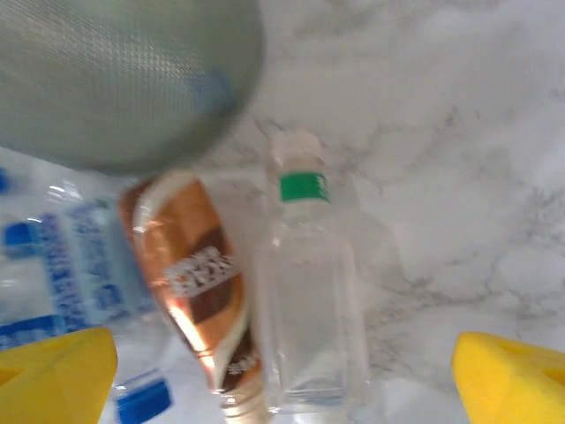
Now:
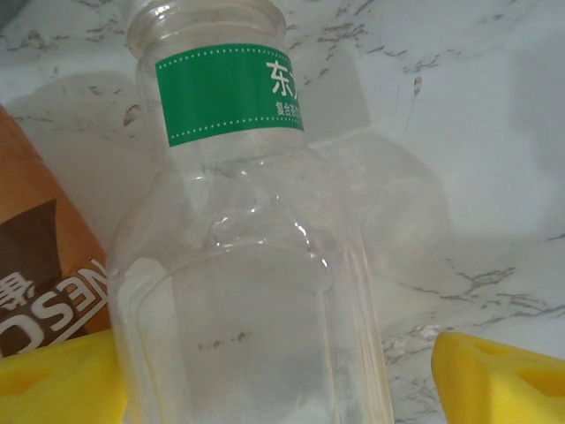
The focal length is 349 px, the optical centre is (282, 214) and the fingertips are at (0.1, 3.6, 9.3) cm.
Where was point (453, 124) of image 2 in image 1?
[397, 208]
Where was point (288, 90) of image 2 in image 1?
[323, 188]
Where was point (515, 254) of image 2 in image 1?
[431, 271]
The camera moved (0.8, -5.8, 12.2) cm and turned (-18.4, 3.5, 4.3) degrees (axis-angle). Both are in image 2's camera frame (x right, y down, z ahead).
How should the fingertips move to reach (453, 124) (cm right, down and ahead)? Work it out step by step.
Match in image 1: (397, 208)
Lens distortion: small
With the camera's turn undone = (397, 208) rotated by (18.4, -3.5, -4.3) degrees = (375, 84)
Shift in x = 375 - 453 = -78 px
Pixels from centre = 375 - 282 = 93 px
Depth = (focal length · move right - pixels from centre · move ahead) / shift = (349 · 0.8 - 93 · 12.2) / (-78) = (279.2 - 1134.6) / (-78) = -855.4 / (-78) = 11.0 cm
Right of the camera = (x - centre x) · depth / focal length = (453 - 282) · 11.0 / 349 = 5.4 cm
Down from the camera = (y - centre y) · depth / focal length = (124 - 214) · 11.0 / 349 = -2.8 cm
From the fingertips = (right, down, depth) - fingertips = (5.4, -2.8, 11.0) - (0.1, 3.6, 9.3) = (5.3, -6.4, 1.7) cm
Between the fingers? no
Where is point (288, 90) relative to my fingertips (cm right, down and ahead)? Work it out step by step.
Match in image 1: (323, 188)
Lens distortion: small
With the camera's turn undone = (323, 188) rotated by (18.4, -3.5, -4.3) degrees = (297, 66)
Shift in y = 66 - 90 = -24 px
Pixels from centre = 66 - 214 = -148 px
Depth = (focal length · move down - pixels from centre · move ahead) / shift = (349 · (-5.8) - (-148) · 12.2) / (-24) = (-2024.2 - (-1805.6)) / (-24) = -218.6 / (-24) = 9.1 cm
Right of the camera = (x - centre x) · depth / focal length = (288 - 282) · 9.1 / 349 = 0.2 cm
Down from the camera = (y - centre y) · depth / focal length = (90 - 214) · 9.1 / 349 = -3.2 cm
From the fingertips = (right, down, depth) - fingertips = (0.2, -3.2, 9.1) - (0.1, 3.6, 9.3) = (0.1, -6.8, -0.2) cm
Between the fingers? no
